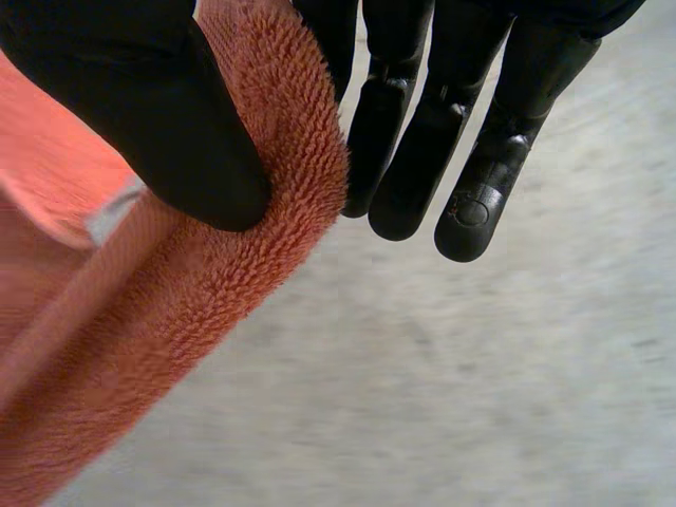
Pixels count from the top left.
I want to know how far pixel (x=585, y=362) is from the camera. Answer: Close to 55.7 cm.
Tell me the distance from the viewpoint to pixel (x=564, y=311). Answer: Pixel (x=564, y=311) sits about 58.3 cm away.
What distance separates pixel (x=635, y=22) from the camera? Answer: Roughly 81.7 cm.
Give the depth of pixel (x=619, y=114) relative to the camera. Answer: Close to 72.7 cm.
